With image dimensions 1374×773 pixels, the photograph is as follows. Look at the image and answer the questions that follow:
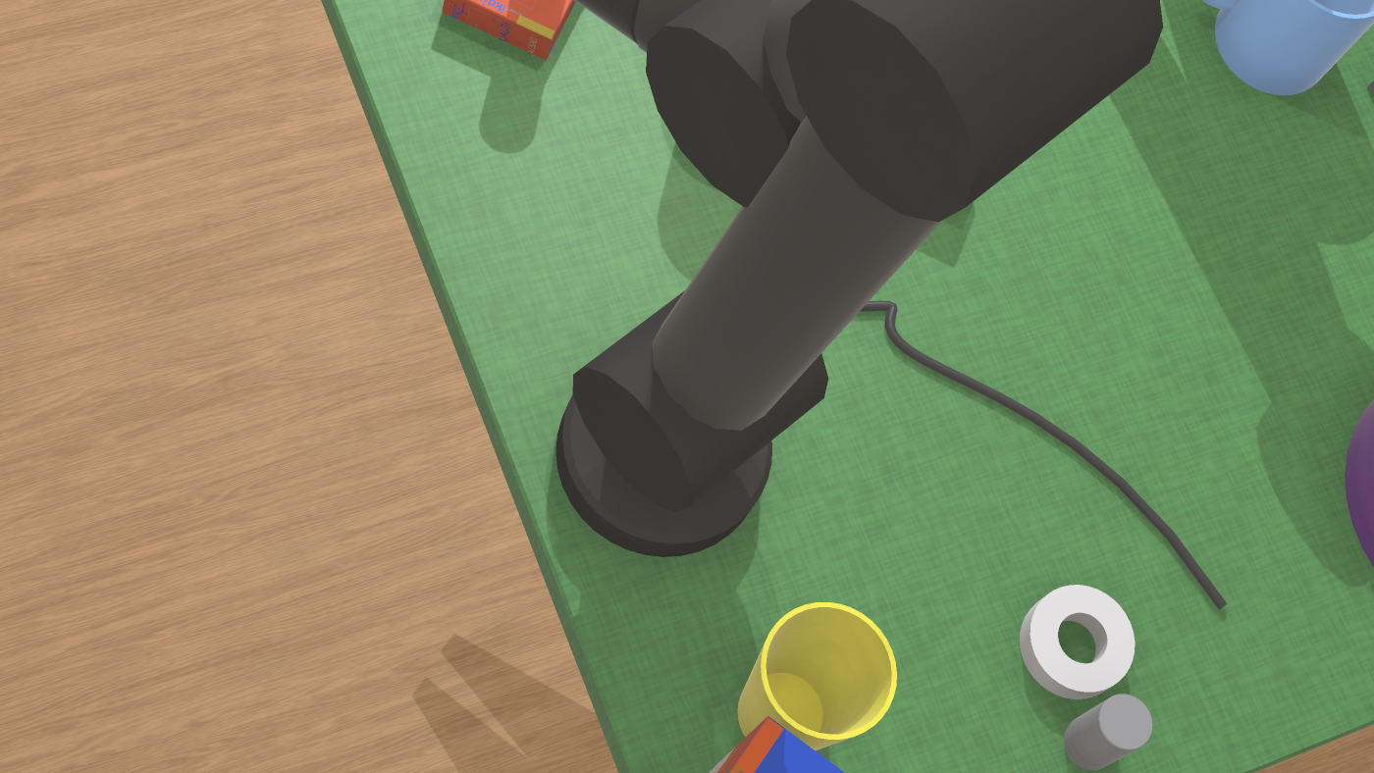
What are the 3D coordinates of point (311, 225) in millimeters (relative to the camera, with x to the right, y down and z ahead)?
(-399, -172, 2344)

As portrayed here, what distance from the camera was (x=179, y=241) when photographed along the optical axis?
230.6 cm

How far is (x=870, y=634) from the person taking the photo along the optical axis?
4.051ft

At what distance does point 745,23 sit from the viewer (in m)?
0.964

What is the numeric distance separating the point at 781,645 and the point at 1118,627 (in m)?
0.228

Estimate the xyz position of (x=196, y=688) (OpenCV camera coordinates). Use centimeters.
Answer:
(-47.7, 29.3, 214.3)

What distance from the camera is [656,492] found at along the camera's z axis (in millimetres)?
1242

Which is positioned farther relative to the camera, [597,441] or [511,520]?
[511,520]

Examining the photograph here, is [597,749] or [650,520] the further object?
[597,749]

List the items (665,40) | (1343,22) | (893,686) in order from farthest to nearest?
(1343,22) → (893,686) → (665,40)

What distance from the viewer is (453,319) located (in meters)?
1.366

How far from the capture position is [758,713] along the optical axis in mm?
1243

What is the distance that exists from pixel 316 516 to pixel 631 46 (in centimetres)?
91.4

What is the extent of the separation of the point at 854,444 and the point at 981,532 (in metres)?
0.097

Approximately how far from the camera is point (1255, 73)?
60.46 inches

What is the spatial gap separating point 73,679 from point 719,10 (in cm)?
137.5

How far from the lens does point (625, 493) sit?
4.287 ft
